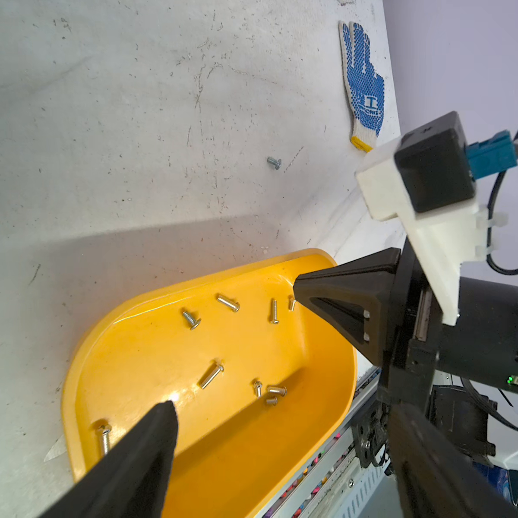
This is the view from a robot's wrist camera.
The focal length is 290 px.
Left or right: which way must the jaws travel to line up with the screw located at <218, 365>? I'm going with left.
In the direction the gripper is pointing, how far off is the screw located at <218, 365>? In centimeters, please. About 13.2 cm.
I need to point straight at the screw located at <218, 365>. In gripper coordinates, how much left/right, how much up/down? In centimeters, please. You'd move 6.3 cm to the left and 11.6 cm down.
